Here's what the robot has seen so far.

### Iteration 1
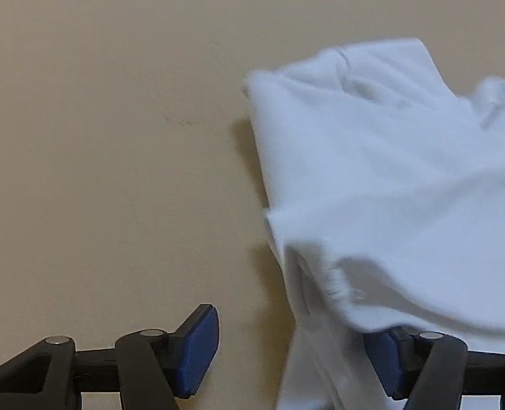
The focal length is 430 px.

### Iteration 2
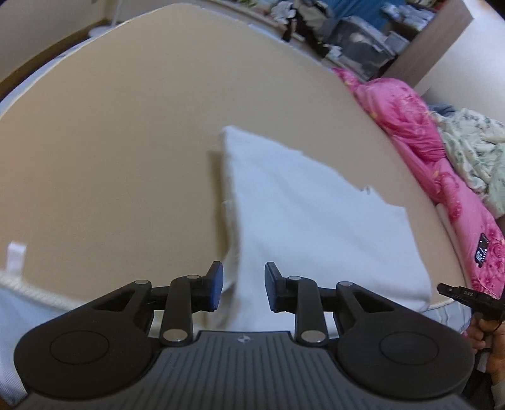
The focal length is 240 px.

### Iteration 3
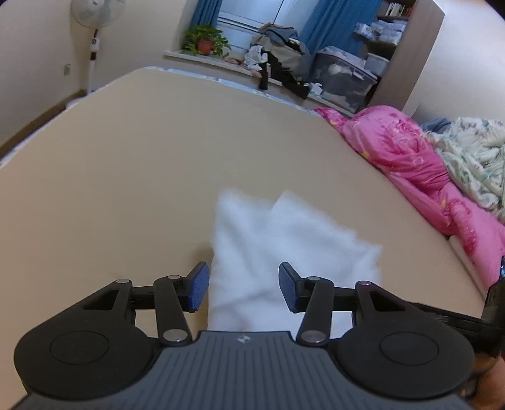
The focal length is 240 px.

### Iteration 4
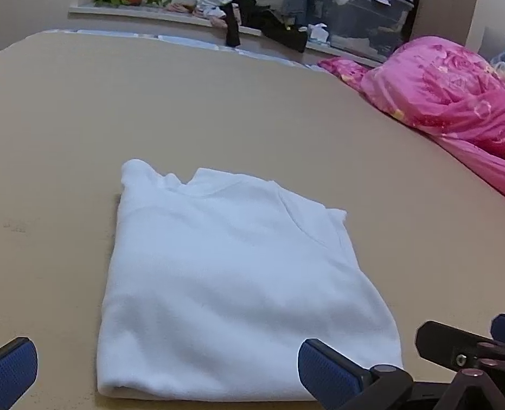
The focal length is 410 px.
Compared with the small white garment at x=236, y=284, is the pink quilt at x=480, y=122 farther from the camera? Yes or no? Yes.
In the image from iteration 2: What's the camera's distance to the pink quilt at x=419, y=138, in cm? The depth of the pink quilt at x=419, y=138 is 97.0 cm.
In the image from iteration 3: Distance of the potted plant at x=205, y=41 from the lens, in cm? The camera sees the potted plant at x=205, y=41 at a depth of 168.4 cm.
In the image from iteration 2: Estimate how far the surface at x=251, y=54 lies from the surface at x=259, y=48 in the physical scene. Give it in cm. A string stretched from the surface at x=259, y=48 to the surface at x=251, y=54 would measure 17.3 cm.
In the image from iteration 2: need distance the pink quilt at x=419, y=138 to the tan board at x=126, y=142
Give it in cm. A string stretched from the pink quilt at x=419, y=138 to the tan board at x=126, y=142 would measure 133.0 cm.
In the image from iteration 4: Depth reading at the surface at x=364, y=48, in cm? The surface at x=364, y=48 has a depth from the camera of 218.0 cm.
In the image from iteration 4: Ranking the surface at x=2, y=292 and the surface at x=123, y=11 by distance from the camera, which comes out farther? From the camera's viewpoint, the farther of the surface at x=2, y=292 and the surface at x=123, y=11 is the surface at x=123, y=11.
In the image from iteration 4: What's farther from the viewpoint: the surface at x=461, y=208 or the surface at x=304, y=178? When the surface at x=461, y=208 and the surface at x=304, y=178 are compared by camera distance, the farther is the surface at x=461, y=208.
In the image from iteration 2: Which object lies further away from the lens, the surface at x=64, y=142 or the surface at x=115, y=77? Of the surface at x=64, y=142 and the surface at x=115, y=77, the more distant from the viewpoint is the surface at x=115, y=77.
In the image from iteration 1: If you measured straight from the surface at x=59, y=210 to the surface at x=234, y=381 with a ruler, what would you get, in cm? Straight-line distance, the surface at x=59, y=210 to the surface at x=234, y=381: 12.7 cm.
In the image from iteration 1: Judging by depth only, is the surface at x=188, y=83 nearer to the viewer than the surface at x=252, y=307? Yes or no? No.
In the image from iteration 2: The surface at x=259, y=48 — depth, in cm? The range from the camera to the surface at x=259, y=48 is 80.7 cm.
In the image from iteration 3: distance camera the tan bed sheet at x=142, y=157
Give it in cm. The tan bed sheet at x=142, y=157 lies at roughly 44.6 cm from the camera.
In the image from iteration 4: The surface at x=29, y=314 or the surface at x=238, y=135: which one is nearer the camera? Looking at the surface at x=29, y=314 and the surface at x=238, y=135, the camera sits closer to the surface at x=29, y=314.
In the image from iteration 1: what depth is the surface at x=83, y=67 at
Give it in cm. The image puts the surface at x=83, y=67 at a depth of 27.8 cm.
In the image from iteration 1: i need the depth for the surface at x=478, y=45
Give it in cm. In camera coordinates, the surface at x=478, y=45 has a depth of 36.1 cm.
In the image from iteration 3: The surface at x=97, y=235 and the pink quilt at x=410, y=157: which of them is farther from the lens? Out of the surface at x=97, y=235 and the pink quilt at x=410, y=157, the one further from the camera is the pink quilt at x=410, y=157.
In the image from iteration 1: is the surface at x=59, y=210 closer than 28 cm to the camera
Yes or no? Yes.
